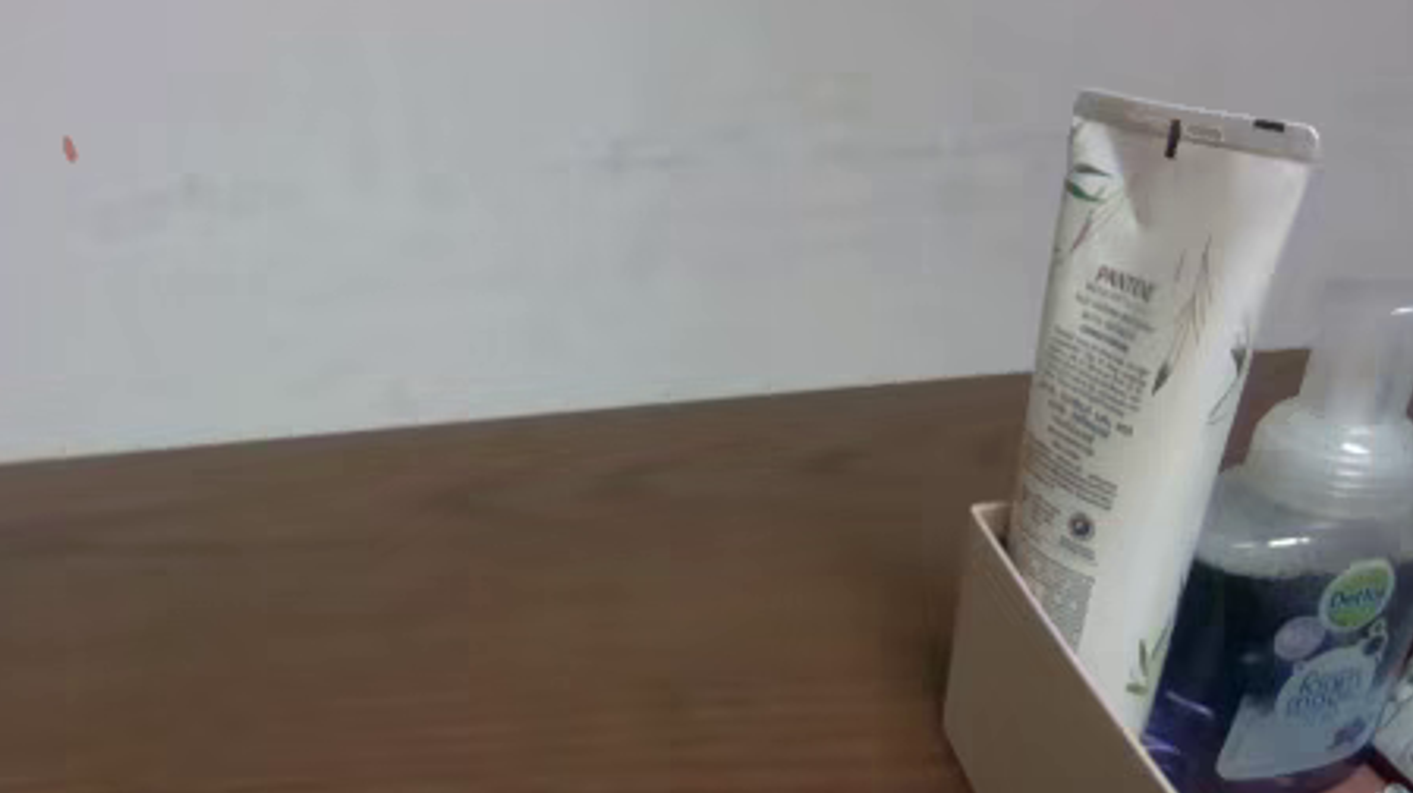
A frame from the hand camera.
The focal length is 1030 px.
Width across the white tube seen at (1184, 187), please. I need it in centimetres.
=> 5.1 centimetres
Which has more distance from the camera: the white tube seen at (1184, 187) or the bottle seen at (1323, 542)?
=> The bottle is more distant.
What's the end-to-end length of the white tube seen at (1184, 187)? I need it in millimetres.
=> My estimate is 131 millimetres.
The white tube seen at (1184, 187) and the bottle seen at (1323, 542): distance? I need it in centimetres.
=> Best guess: 11.0 centimetres.
